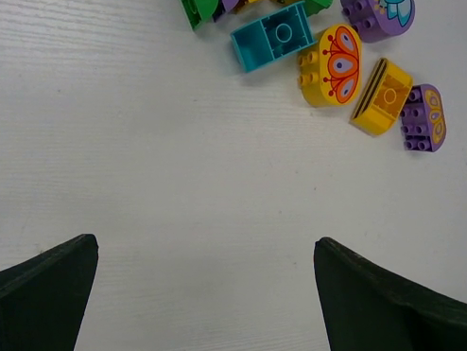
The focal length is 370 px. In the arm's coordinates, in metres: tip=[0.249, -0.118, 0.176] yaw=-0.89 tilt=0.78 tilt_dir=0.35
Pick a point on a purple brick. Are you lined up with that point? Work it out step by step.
Purple brick: at (378, 7)
Where the gripper would land if lowered straight down: (149, 193)
Offset right in the image ≈ 0.180 m
Offset up in the image ≈ 0.150 m
Image right, in the arm's axes = (cos(yaw), sin(yaw)) = (cos(-0.89), sin(-0.89)) = (0.629, -0.777)
Image up, in the arm's axes = (-sin(yaw), cos(yaw)) = (0.777, 0.629)
Move = offset right · image right + offset up · image up = 0.180 · (0.629, -0.777) + 0.150 · (0.777, 0.629) = (0.230, -0.046) m
Goal = tip + move = (0.249, -0.118) + (0.230, -0.046) = (0.479, -0.164) m
Distance to move = √(0.230² + (-0.046)²) = 0.235 m
Lined up (within 0.02 m)? 0.235 ≥ 0.02, so no
